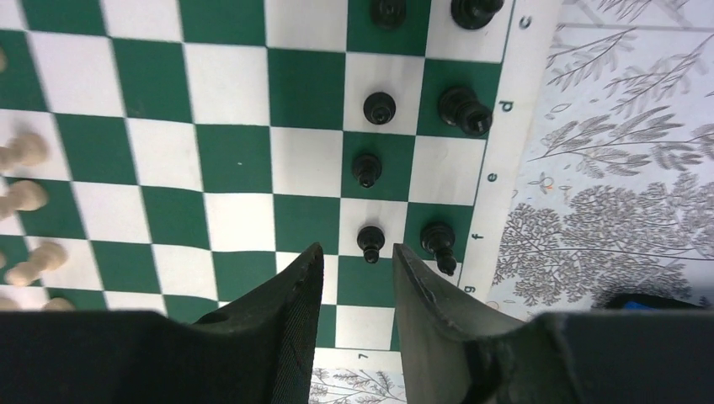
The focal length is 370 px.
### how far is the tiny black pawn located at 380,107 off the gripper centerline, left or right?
Just about 10 millimetres right.

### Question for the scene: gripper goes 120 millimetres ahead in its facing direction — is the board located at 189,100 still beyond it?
nope

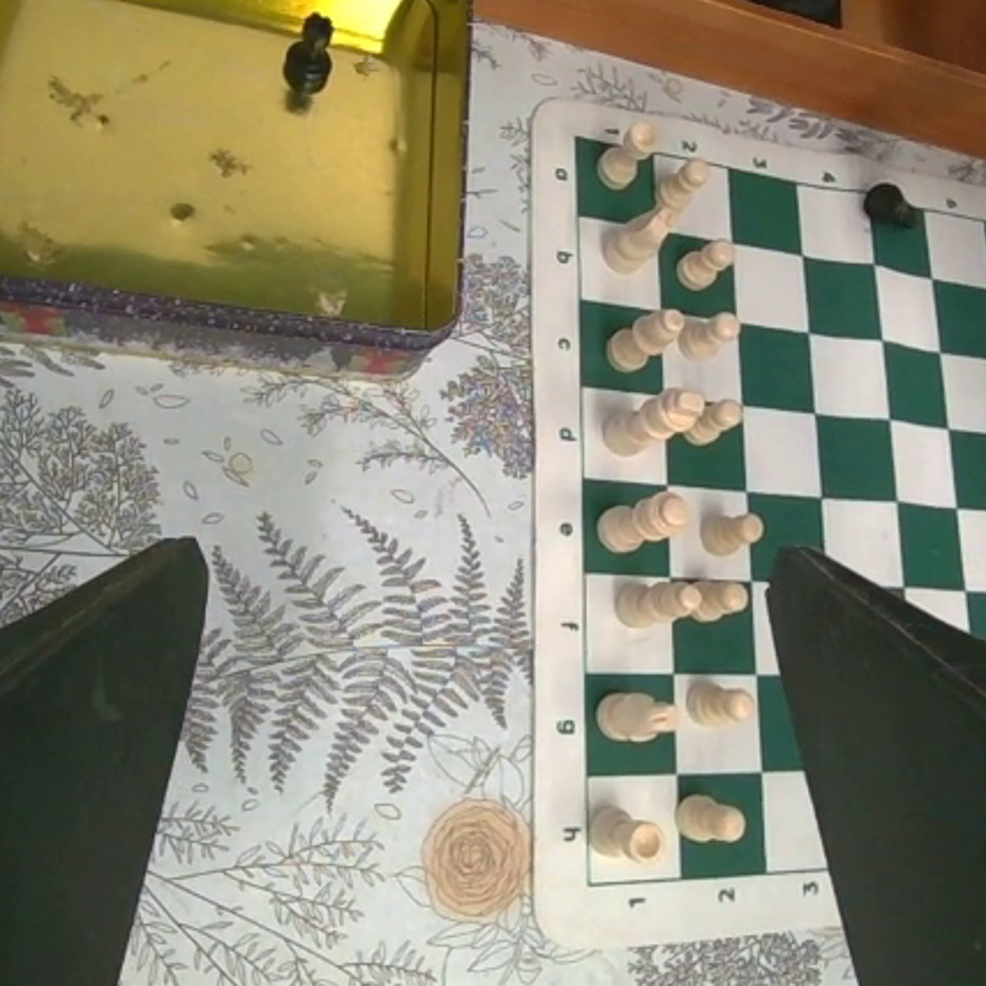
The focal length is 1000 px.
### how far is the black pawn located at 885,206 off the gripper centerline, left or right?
Just about 179 millimetres right.

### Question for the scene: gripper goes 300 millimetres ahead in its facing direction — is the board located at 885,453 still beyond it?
nope

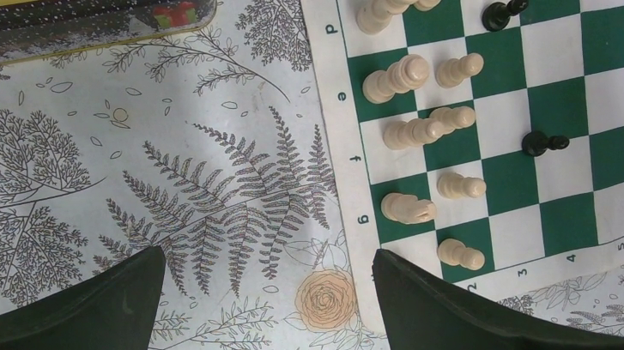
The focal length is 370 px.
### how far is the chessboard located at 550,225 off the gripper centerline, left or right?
Just about 183 millimetres right.

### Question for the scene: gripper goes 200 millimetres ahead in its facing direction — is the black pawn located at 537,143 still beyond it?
nope

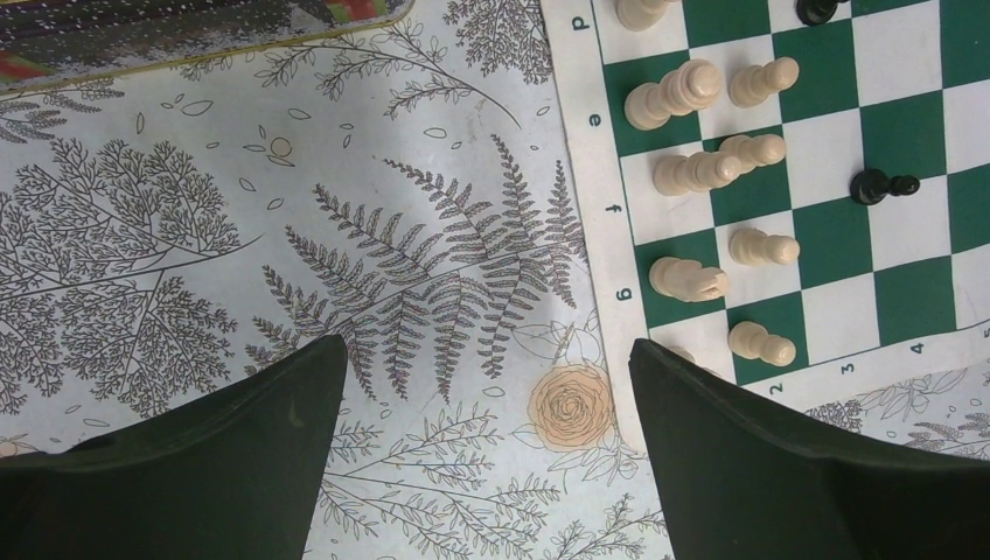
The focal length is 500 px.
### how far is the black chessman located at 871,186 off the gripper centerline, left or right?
Just about 164 millimetres right.

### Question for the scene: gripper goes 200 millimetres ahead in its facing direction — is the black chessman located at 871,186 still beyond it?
nope

